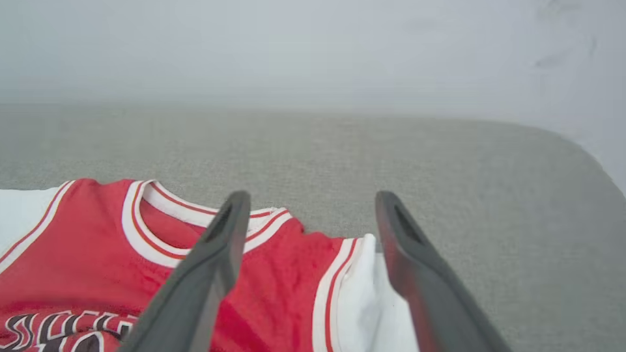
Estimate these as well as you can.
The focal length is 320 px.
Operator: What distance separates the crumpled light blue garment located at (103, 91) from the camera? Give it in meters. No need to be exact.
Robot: no crumpled light blue garment in view
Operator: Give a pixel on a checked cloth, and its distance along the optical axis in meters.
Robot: can't see any checked cloth
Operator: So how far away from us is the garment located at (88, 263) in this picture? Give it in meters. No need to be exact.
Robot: 0.25 m
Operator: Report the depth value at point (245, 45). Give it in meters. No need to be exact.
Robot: 0.52 m
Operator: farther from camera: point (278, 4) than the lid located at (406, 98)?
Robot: not in frame
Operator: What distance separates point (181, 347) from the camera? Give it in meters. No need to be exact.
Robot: 0.06 m
